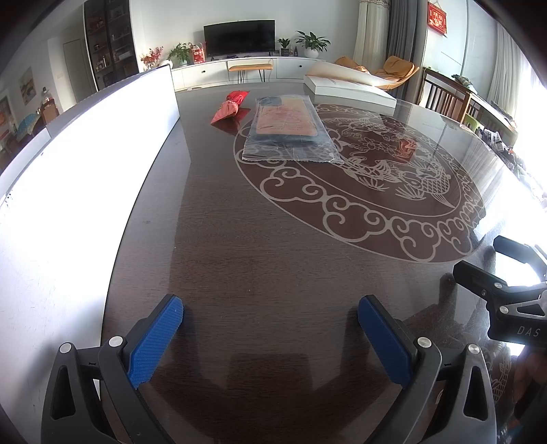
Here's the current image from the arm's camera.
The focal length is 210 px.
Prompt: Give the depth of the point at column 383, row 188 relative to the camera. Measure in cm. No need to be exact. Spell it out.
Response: eighteen centimetres

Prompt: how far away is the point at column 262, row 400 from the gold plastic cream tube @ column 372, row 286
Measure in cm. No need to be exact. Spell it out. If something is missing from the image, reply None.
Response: None

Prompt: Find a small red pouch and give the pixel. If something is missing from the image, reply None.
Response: column 231, row 106

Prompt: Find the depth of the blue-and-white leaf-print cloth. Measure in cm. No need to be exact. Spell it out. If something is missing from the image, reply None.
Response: None

